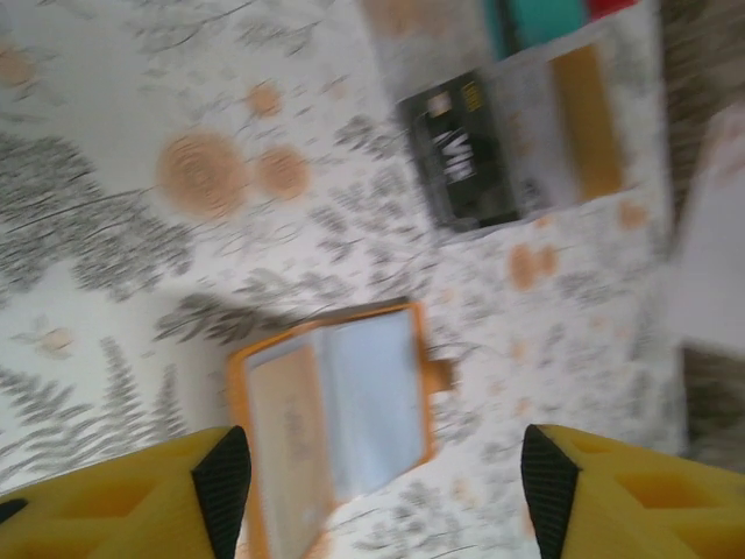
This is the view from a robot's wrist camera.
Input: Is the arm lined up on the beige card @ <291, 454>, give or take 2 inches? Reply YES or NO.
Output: NO
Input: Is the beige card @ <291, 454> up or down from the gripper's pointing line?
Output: Shift down.
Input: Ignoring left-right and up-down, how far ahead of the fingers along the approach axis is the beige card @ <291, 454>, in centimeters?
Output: Still 7.8 centimeters.
